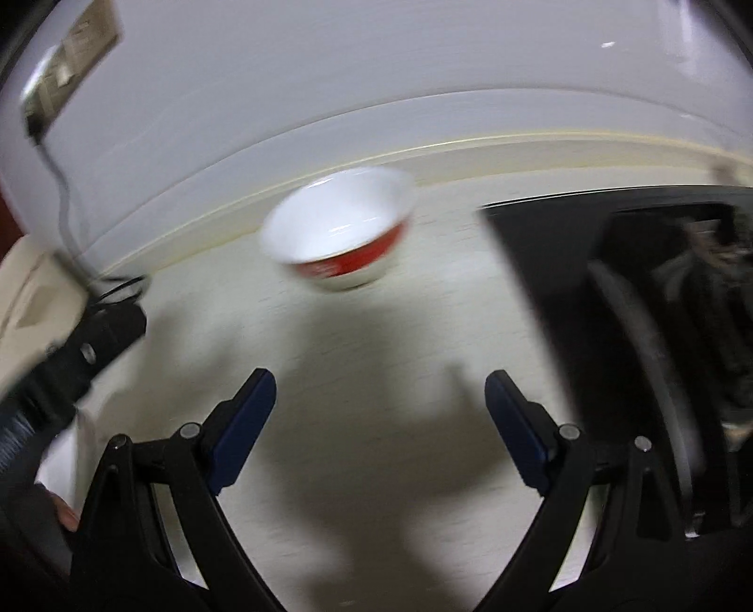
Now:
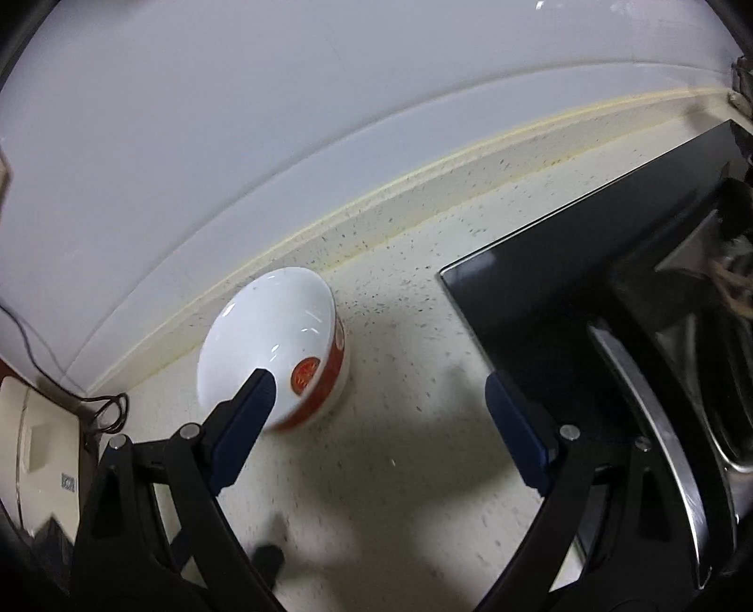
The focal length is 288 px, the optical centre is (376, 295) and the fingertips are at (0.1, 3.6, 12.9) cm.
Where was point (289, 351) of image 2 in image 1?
[346, 232]
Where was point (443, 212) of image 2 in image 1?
[490, 175]
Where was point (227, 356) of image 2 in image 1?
[288, 232]
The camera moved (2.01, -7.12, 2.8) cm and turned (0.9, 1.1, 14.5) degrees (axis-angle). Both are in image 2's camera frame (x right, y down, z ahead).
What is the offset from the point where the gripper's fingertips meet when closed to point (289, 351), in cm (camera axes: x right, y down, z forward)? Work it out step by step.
Same point in image 1: (346, 232)
Lens distortion: small
Corrected for the turn = (346, 232) rotated by (-0.9, -1.1, -14.5) degrees = (326, 247)
Shift in y = 247 - 351 = -104 px
Pixels from centre = 247 - 295 = -48 px
Depth = (focal length * move down - pixels from centre * move ahead) / shift = (288 * (-7.12) - (-48) * 2.8) / (-104) = (-2050.56 - (-134.4)) / (-104) = -1916.16 / (-104) = 18.4 cm
Right of the camera ≈ -5.8 cm
Down from the camera ≈ 3.8 cm
From the fingertips = (right, down, depth) - fingertips = (-5.8, 3.8, 18.4) - (0.1, 3.6, 12.9) = (-5.9, 0.2, 5.5) cm
Is that point where the fingertips would close? no
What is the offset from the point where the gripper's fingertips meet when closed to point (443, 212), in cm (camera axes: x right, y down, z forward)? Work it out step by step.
Same point in image 1: (490, 175)
Lens distortion: too large to triangulate
Estimated depth ≈ 21.8 cm
Right of the camera ≈ 5.3 cm
Down from the camera ≈ -6.7 cm
From the fingertips = (right, down, depth) - fingertips = (5.3, -6.7, 21.8) - (0.1, 3.6, 12.9) = (5.2, -10.3, 8.9) cm
Is that point where the fingertips would close? no
